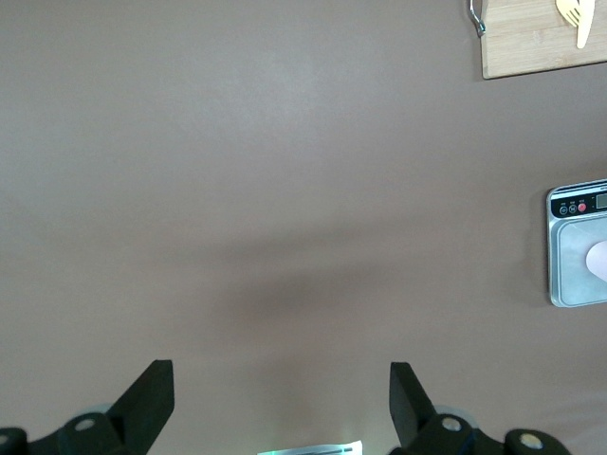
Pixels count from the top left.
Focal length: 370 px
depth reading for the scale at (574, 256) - 57 centimeters
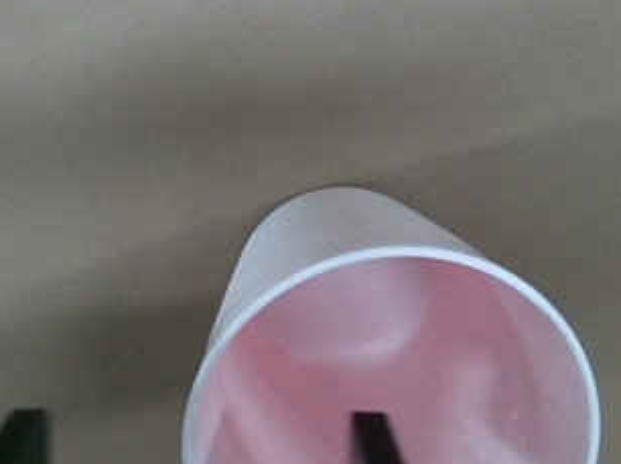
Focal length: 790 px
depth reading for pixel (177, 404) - 23 centimeters
